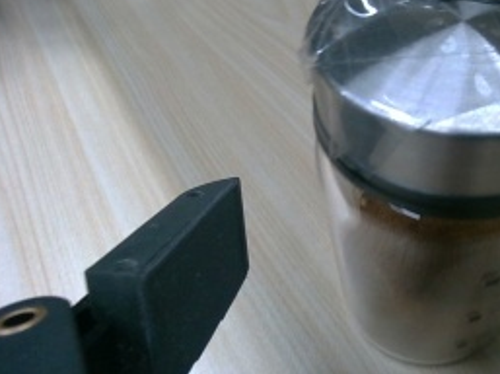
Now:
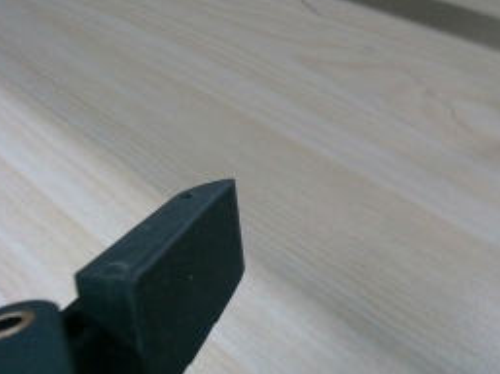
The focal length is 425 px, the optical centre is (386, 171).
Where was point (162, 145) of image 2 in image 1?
[263, 322]
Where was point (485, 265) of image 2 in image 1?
out of view
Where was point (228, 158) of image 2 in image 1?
out of view
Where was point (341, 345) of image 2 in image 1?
out of view
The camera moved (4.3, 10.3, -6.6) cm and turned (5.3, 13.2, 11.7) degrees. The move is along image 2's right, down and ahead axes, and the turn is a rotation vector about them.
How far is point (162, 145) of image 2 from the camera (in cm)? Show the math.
In image 1: (263, 322)
Lens distortion: small
With the camera's turn undone = (263, 322) rotated by (-5.3, -13.2, -11.7) degrees = (184, 421)
Shift in y = 421 − 145 = 276 px
Pixels from centre = 421 − 171 = 250 px
Depth = (focal length × move down − pixels from centre × move ahead) ÷ shift = (425 × 10.3 − 250 × (-6.6)) ÷ 276 = (4377.5 − (-1650)) ÷ 276 = 6027.5 ÷ 276 = 21.8 cm
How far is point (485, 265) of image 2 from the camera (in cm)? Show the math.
In image 1: out of view, so can't triangulate
Depth ≈ 16.6 cm
